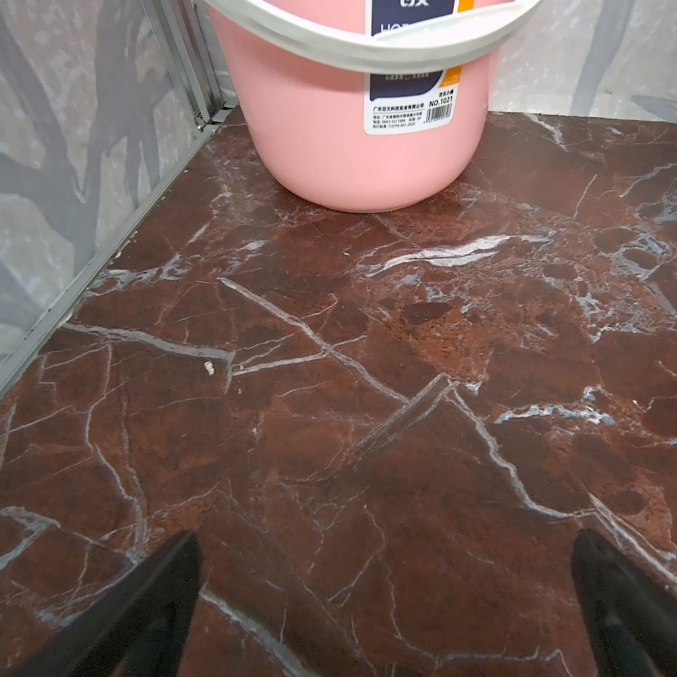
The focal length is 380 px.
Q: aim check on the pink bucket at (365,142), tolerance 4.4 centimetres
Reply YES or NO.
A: NO
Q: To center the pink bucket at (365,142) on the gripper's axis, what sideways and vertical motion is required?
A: left 1.0 centimetres, up 8.3 centimetres
